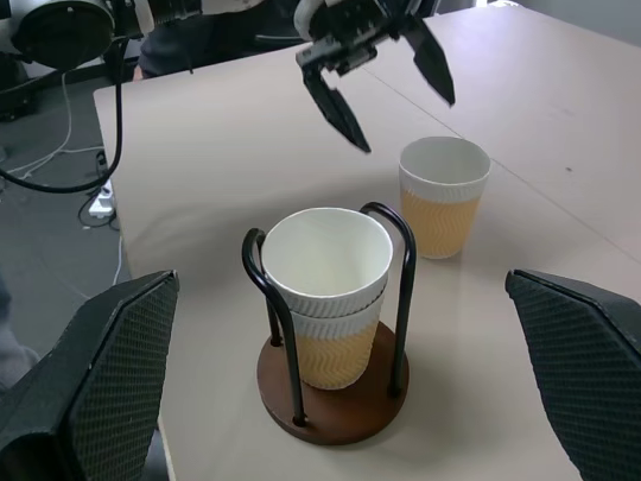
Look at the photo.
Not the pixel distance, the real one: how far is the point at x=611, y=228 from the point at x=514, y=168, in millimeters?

~113 millimeters

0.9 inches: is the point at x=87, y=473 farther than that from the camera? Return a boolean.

true

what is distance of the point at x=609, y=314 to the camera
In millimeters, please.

~76 millimeters

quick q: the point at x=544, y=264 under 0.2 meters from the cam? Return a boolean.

false

